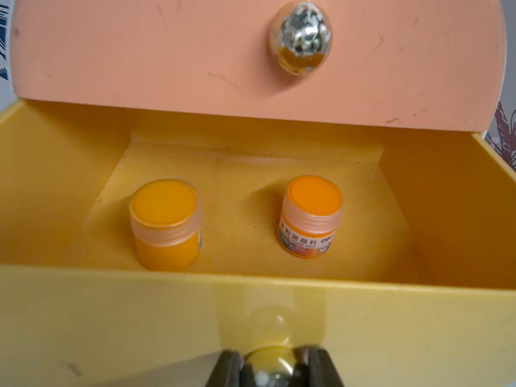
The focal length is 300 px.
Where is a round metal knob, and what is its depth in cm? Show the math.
Position in the image: (300, 27)
Edge pixels: (281, 8), (320, 64)
Apparent size = √((320 - 281)² + (64 - 8)²) = 68 px
True size ≈ 2.4 cm
Depth = focal length · true size / apparent size = 300 · 2.4 / 68 = 10.6 cm
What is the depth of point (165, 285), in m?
0.08
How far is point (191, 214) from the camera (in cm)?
14.7
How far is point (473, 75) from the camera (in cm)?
13.6
